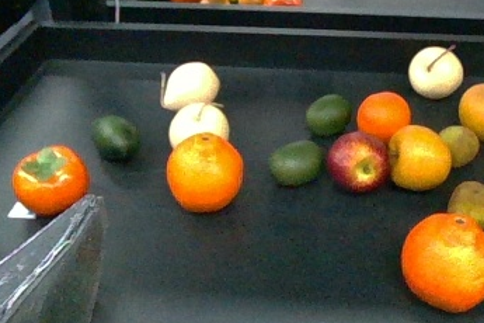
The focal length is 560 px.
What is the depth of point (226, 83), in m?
1.003
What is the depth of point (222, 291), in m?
0.612
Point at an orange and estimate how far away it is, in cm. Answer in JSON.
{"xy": [451, 261], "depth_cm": 55.8}
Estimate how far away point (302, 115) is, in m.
0.909
